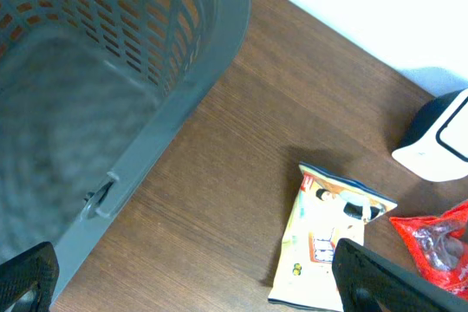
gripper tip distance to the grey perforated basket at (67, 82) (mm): 374
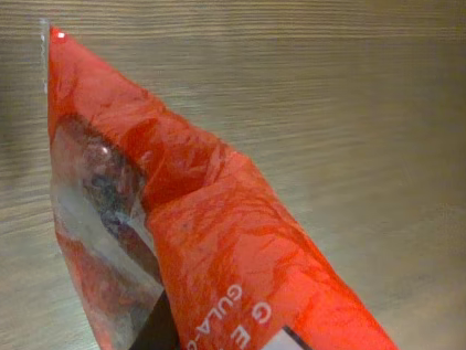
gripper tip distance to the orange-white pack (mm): 34
